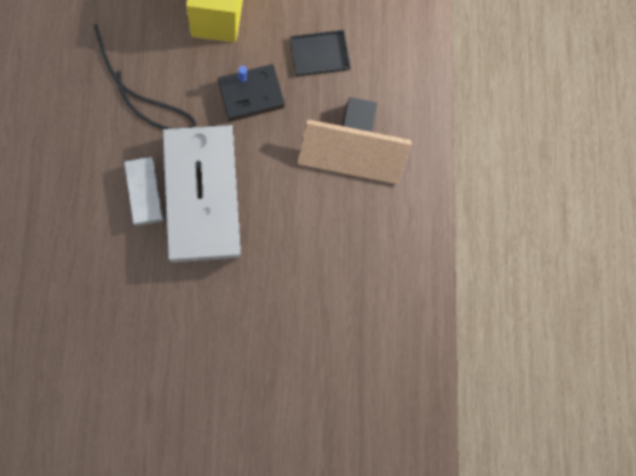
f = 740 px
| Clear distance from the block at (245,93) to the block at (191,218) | 0.02 metres |
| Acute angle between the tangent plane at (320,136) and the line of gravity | 43 deg |
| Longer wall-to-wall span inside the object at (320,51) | 0.08 metres |
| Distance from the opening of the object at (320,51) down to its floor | 0.01 metres |
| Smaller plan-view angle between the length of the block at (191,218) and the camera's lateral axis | 85 deg |
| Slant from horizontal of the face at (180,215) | 0 deg |
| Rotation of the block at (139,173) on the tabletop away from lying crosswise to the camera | 79 deg |
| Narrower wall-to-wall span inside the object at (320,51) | 0.06 metres |
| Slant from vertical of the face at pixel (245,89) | 89 deg |
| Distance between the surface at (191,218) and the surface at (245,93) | 0.21 metres |
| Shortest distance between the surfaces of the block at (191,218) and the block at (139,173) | 0.01 metres |
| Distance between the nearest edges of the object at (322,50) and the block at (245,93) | 0.03 metres |
